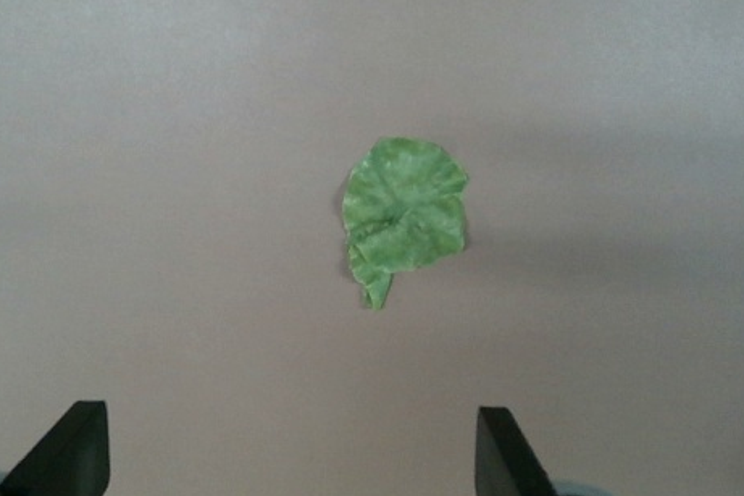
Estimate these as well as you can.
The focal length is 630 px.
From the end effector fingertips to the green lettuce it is 36 cm.
